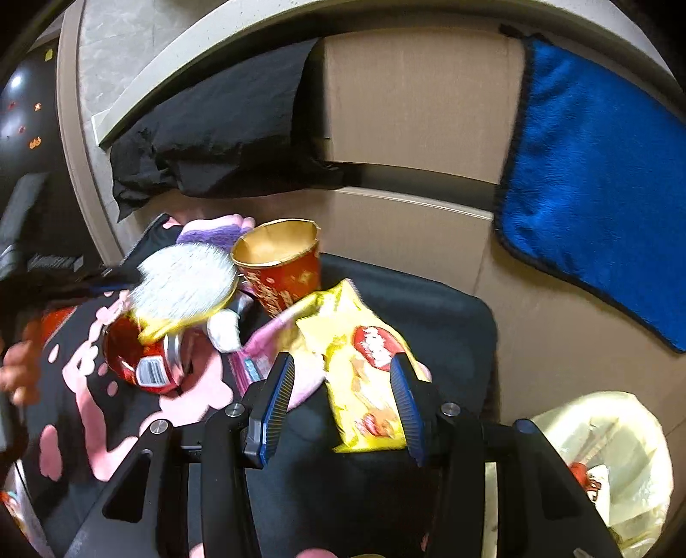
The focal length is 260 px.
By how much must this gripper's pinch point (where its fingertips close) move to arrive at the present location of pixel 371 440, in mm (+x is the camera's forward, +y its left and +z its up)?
(11, -16, -53)

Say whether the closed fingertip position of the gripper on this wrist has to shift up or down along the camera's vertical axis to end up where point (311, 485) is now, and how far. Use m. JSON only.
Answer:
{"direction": "down", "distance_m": 0.088}

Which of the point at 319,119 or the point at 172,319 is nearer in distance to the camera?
the point at 172,319

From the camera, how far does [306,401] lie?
7.18 inches

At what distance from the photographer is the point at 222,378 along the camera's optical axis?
204 mm

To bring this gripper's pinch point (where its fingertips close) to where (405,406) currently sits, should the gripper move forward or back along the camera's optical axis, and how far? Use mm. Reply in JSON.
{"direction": "back", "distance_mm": 42}

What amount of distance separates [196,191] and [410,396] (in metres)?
0.326

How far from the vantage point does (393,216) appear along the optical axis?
0.234m

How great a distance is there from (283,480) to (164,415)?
0.124m

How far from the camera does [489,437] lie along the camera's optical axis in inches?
2.53

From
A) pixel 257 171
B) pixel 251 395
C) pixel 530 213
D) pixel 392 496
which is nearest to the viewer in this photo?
pixel 251 395

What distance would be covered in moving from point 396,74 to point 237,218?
0.772 feet

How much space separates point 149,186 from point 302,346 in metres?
0.424

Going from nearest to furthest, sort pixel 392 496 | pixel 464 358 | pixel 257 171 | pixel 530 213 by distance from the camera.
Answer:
pixel 392 496 → pixel 530 213 → pixel 464 358 → pixel 257 171

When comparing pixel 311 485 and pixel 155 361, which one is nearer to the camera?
pixel 311 485

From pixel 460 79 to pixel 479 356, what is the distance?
0.715 ft

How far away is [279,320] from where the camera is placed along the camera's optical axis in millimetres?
185

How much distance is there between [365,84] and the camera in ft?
0.544

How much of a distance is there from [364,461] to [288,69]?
0.299 m

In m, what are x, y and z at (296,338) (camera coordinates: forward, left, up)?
(0.193, 0.034, -0.035)

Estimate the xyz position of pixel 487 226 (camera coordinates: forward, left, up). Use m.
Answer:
(0.193, -0.122, 0.054)

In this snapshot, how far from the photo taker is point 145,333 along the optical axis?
17.8cm

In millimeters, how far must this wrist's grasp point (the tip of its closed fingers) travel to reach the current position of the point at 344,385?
47

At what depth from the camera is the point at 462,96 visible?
0.140 meters

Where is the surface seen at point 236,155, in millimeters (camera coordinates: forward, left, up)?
(216, 102, 130)

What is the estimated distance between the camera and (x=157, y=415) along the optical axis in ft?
0.570

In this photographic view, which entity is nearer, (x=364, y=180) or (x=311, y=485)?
(x=311, y=485)
